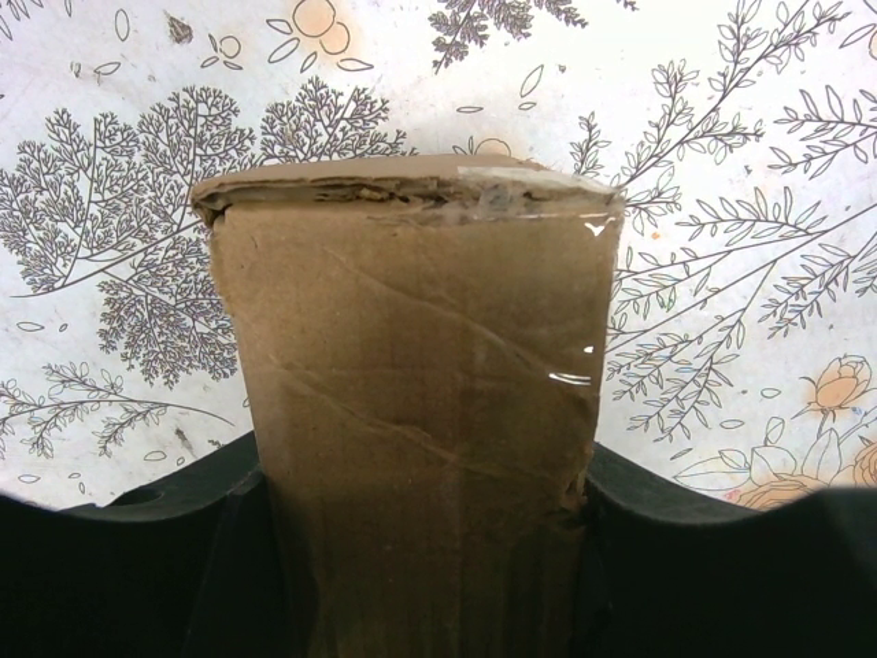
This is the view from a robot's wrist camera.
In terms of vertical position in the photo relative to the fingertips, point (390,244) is further up.
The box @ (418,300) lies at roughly 7.0 cm from the camera.
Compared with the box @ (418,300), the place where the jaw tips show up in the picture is lower.
